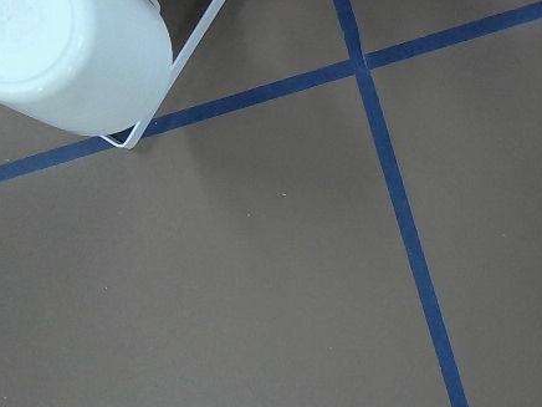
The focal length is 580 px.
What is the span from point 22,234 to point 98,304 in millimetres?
66

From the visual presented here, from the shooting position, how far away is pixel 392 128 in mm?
352

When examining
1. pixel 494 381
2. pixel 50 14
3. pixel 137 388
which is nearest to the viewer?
pixel 50 14

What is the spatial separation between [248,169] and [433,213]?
0.12m

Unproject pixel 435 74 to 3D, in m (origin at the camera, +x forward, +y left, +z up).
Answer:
(0.348, -0.101, 0.079)

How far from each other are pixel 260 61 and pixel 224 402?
0.21 m

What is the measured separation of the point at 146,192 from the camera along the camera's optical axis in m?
0.37

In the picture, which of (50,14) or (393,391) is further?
(393,391)

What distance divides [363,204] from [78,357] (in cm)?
20.6

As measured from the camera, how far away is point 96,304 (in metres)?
0.38

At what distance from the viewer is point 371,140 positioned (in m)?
0.35

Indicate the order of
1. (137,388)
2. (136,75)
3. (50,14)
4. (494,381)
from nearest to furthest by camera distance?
(50,14)
(136,75)
(494,381)
(137,388)

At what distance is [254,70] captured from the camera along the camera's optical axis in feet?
1.19

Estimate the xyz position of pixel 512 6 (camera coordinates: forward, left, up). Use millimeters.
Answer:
(341, -147, 120)

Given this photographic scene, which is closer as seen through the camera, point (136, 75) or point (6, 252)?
point (136, 75)

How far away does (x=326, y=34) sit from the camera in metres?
0.35

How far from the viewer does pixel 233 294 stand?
36.7 centimetres

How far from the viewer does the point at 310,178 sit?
35.9 cm

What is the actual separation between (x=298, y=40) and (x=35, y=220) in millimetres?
202

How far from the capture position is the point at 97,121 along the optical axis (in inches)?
10.17

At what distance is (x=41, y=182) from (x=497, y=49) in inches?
11.67

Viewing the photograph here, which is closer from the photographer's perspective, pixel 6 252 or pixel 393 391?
pixel 393 391

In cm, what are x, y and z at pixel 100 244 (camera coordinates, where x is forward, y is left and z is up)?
(37.6, 10.8, -2.6)
